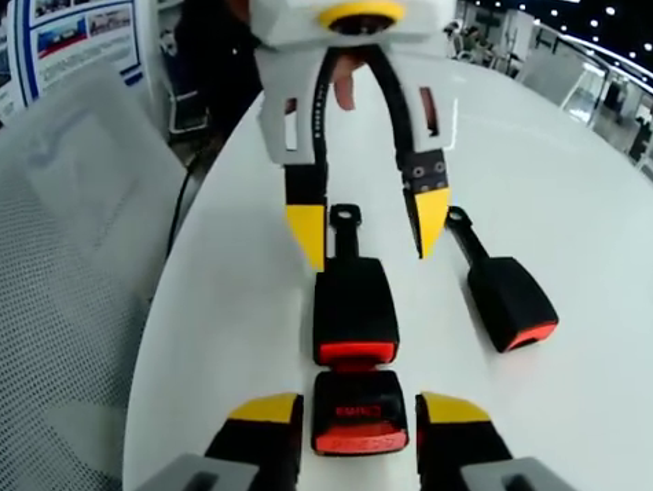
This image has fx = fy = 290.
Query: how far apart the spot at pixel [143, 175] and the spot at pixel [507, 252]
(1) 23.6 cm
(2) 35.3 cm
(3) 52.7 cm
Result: 2
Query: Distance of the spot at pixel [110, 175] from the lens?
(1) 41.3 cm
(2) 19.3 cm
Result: 2
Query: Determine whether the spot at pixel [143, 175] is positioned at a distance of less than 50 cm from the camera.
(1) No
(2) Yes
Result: 2
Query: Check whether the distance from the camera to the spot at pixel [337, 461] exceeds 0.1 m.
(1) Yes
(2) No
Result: 1
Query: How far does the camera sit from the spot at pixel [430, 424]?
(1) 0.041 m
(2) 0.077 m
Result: 2
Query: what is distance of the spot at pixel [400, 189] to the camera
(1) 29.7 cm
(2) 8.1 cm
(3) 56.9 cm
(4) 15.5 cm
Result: 1
